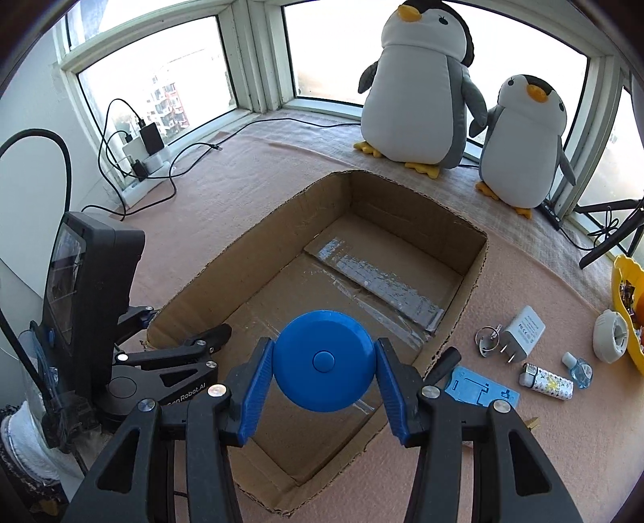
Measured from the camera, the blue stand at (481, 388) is 6.6 inches away.
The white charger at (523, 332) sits 6.8 inches from the camera.
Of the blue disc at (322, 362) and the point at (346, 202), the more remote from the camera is the point at (346, 202).
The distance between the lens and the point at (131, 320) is 6.2 inches.
